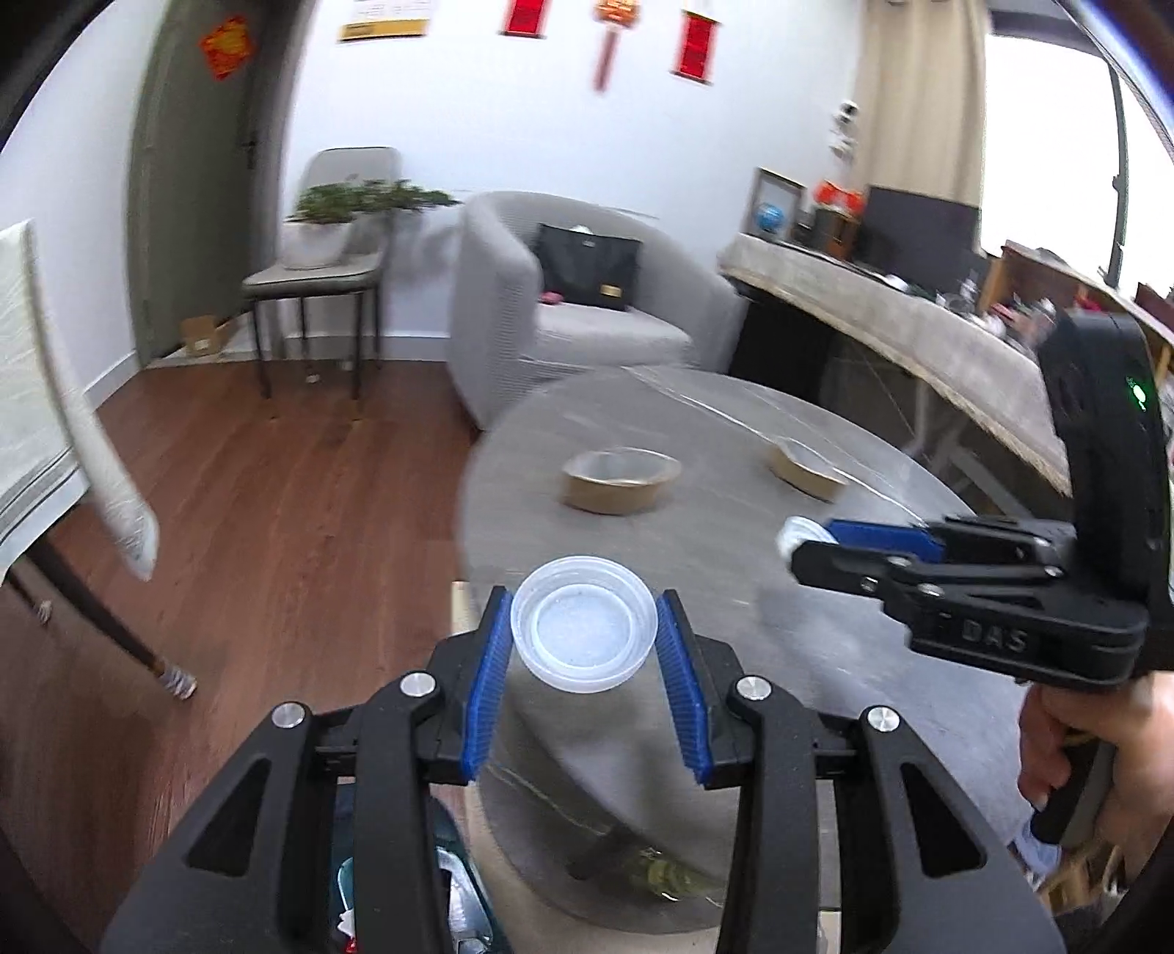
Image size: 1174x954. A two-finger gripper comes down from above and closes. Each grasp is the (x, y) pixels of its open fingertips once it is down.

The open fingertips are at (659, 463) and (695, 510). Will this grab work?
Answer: No

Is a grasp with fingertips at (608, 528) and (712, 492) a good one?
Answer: No

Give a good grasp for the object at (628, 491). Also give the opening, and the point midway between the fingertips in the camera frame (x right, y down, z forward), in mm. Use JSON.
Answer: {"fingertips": [[573, 455], [667, 533]], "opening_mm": 77, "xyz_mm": [18, 3, 246]}

